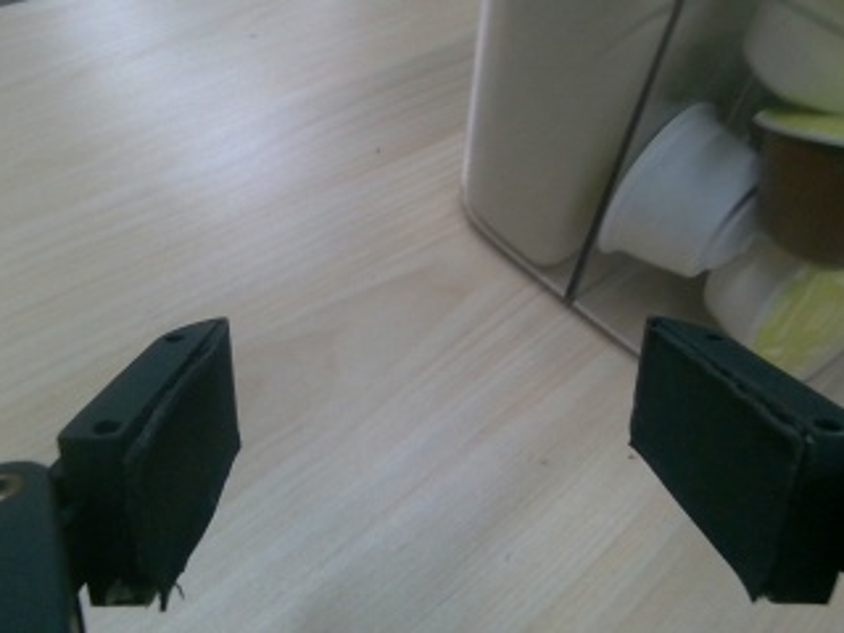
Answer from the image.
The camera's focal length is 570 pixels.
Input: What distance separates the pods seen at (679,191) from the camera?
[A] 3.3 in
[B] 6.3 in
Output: B
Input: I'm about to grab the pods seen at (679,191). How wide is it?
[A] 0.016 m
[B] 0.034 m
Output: B
